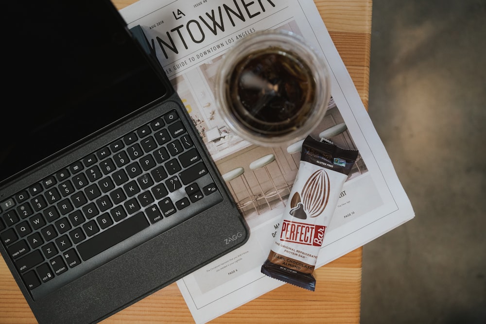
The length of the keyboard key @ x=112, y=236 is about 8.7 centimeters.
The physical width of the snack bar wrapper comes out to 5.4 centimeters.
Measured end to end, the snack bar wrapper is approximately 17.1 centimeters.
